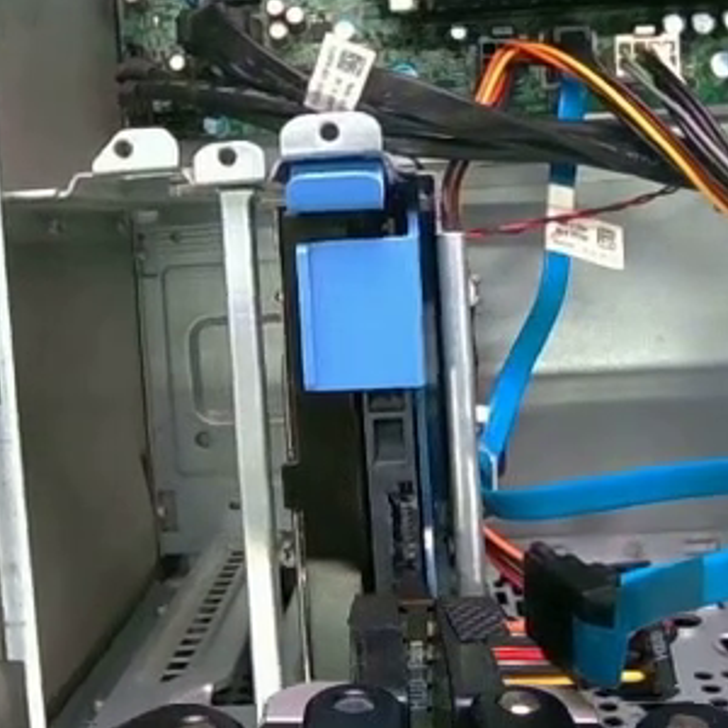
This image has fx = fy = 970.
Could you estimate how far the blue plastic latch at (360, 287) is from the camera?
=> ~16.8 cm
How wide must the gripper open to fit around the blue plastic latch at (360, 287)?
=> ~2.2 cm
